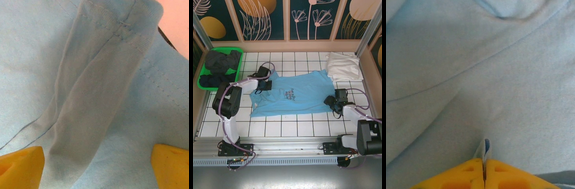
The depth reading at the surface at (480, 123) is 0.102 m.
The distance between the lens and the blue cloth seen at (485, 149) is 0.100 m.
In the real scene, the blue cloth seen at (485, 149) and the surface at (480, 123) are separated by 0.013 m, point to point.
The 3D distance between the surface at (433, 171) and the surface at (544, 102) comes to 0.069 m.
